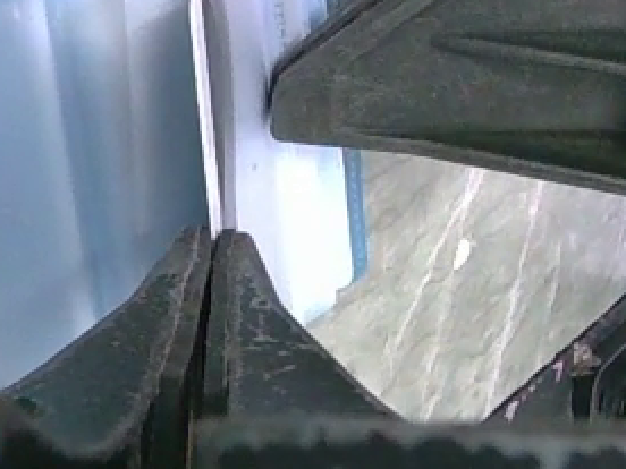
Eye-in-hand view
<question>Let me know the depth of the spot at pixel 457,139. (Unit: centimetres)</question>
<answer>17.5 centimetres</answer>
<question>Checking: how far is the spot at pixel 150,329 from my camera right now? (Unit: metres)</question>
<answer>0.100 metres</answer>
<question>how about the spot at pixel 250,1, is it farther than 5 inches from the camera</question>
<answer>yes</answer>
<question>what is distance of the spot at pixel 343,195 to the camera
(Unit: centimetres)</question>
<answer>22.2 centimetres</answer>
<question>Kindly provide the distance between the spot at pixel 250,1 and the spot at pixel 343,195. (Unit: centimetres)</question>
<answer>6.2 centimetres</answer>
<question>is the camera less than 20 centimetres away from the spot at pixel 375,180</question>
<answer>no</answer>
